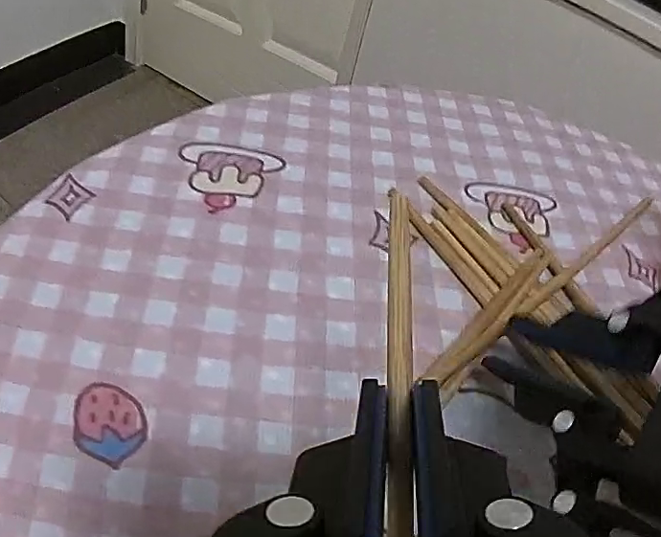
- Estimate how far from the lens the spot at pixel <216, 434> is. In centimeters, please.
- About 19.6 centimeters
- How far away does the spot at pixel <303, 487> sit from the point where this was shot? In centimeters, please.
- About 9.2 centimeters
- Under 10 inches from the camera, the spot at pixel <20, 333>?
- Yes
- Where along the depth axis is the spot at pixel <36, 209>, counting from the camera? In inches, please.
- About 9.8 inches
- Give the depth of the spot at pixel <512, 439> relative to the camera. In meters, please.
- About 0.212 meters
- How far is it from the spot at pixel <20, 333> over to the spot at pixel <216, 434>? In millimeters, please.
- About 86 millimeters
